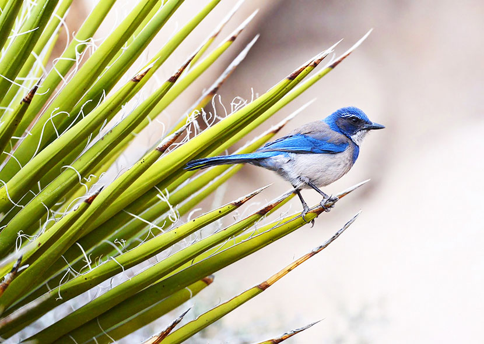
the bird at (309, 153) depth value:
36.3 inches
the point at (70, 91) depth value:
29.5 inches
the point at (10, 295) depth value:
27.6 inches
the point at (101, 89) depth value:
29.9 inches
